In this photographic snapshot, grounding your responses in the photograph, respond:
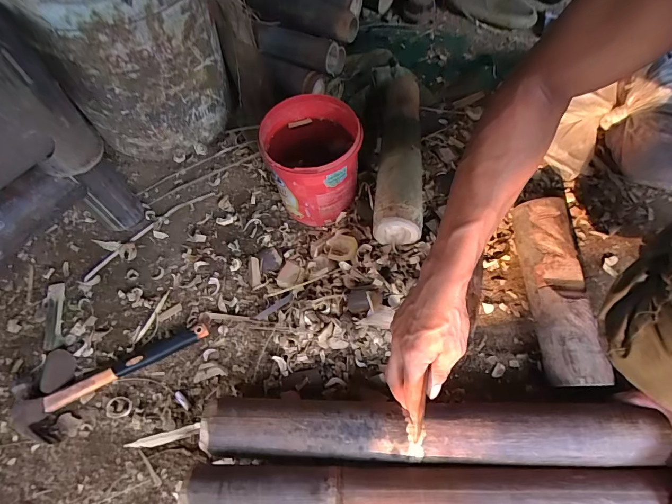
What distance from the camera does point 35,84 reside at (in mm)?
318

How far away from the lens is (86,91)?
1.730ft

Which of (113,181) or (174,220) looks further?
(174,220)

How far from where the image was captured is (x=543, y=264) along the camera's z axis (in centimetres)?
51.0

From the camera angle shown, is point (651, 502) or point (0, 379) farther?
point (0, 379)

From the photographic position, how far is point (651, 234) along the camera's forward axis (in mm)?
596

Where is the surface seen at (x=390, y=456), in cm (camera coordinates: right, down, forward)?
(6.2, 22.9, 39.9)

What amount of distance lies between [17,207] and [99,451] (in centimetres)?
33.1

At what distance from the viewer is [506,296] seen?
54.4 centimetres

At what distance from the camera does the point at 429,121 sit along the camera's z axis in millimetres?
723

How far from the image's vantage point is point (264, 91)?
61.2 cm

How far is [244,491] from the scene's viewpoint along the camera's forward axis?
365 mm

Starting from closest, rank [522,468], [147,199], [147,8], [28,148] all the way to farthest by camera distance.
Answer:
[28,148], [522,468], [147,8], [147,199]

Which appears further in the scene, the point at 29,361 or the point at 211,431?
the point at 29,361

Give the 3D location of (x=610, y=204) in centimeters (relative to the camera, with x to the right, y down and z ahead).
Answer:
(48.0, -8.4, 62.1)

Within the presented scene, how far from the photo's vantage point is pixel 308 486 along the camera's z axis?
369mm

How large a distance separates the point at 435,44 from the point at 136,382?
0.932 meters

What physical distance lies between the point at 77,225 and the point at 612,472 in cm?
82.8

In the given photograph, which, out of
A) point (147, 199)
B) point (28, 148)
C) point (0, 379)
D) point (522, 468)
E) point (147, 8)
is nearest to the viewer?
point (28, 148)

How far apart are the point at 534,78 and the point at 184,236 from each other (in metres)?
0.527

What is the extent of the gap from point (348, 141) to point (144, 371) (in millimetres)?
447

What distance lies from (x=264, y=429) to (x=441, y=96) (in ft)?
2.298

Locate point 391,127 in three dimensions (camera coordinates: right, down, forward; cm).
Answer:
(10.3, -23.1, 66.2)
